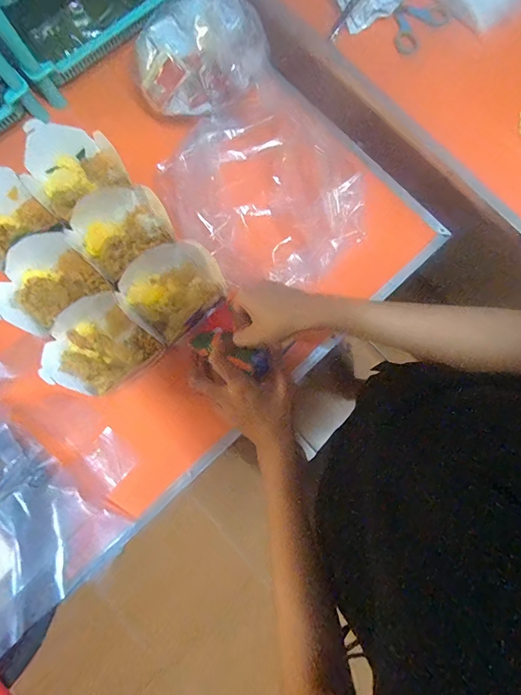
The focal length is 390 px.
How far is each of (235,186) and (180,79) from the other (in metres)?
0.16

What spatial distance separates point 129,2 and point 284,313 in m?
0.58

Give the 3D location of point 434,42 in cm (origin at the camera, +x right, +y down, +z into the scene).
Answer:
(25.4, -44.2, 54.0)

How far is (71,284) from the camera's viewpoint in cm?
53.1

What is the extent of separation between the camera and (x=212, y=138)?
58.6cm

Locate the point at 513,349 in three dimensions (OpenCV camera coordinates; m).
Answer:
(0.235, 0.001, 0.360)

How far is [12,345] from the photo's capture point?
0.60 meters

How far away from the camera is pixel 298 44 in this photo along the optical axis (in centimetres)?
57.0

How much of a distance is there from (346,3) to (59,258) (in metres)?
0.54

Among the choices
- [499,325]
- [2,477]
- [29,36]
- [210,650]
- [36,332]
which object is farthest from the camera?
[210,650]

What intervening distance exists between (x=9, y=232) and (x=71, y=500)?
1.203 ft

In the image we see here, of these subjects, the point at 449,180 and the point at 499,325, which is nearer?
the point at 499,325

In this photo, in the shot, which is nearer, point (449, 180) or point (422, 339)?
point (422, 339)

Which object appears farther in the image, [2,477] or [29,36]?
[29,36]

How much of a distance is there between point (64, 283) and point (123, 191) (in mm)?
150

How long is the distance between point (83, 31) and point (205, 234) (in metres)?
0.39

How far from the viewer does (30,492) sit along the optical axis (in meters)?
0.47

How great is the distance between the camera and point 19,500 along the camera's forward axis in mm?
456

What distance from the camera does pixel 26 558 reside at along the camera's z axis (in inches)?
17.33

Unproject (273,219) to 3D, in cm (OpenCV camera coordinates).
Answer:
(2.1, -19.8, 59.0)

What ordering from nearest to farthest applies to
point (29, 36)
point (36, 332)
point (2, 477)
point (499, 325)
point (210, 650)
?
point (499, 325) → point (2, 477) → point (36, 332) → point (29, 36) → point (210, 650)

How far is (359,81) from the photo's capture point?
0.53m

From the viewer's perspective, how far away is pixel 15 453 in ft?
1.58
